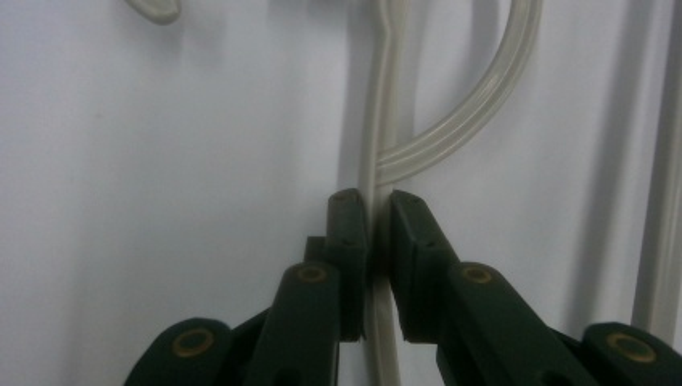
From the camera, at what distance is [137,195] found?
11.7cm

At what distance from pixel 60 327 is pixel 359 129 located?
0.384 ft

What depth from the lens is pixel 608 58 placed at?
0.131m

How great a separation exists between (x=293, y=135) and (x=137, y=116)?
5.3cm

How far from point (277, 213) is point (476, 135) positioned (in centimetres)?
7.3

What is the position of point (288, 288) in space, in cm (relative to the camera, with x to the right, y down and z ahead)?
(-0.9, 1.7, 6.2)

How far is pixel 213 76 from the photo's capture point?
0.121 metres

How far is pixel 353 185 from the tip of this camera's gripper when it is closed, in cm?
1.0

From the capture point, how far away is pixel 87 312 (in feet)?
0.371

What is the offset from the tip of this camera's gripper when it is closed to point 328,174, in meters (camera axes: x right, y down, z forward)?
(-0.013, -0.013, 0.009)

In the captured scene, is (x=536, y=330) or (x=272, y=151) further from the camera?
(x=272, y=151)

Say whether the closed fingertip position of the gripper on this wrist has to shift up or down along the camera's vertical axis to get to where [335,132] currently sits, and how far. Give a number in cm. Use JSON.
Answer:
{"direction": "up", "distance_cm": 2.8}

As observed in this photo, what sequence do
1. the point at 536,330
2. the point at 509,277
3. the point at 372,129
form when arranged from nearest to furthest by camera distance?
the point at 536,330, the point at 372,129, the point at 509,277

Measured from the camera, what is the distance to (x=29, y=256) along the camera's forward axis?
11.3 cm

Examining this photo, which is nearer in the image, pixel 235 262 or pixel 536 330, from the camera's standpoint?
pixel 536 330

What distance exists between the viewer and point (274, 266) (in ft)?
0.386

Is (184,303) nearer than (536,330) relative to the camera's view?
No

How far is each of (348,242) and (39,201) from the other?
4.30 inches

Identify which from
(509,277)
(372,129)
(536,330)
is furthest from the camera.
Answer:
(509,277)

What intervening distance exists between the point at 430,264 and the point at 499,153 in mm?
74

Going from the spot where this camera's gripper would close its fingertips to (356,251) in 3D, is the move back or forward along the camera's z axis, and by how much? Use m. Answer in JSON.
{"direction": "back", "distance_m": 0.041}

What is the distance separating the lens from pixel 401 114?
0.104 m

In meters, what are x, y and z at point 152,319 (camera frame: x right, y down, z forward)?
(-0.062, 0.042, 0.114)

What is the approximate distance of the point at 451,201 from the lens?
123 millimetres

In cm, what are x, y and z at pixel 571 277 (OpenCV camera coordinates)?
(8.3, 3.0, 12.4)

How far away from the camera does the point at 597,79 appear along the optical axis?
13.0cm

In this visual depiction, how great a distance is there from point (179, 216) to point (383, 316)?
7.4cm
